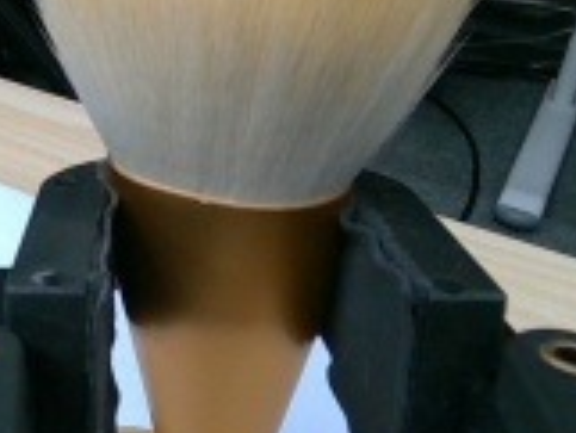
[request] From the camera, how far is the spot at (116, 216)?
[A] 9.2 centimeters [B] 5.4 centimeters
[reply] A
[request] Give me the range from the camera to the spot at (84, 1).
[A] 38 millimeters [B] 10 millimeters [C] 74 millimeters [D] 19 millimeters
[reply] C
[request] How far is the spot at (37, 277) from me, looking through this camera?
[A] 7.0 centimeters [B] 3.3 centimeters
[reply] A
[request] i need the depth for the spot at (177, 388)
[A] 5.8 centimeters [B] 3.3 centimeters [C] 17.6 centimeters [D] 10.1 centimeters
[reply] D
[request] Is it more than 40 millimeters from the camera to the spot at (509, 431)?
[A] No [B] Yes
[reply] B
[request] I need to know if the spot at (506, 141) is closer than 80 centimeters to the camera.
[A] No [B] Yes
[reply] A
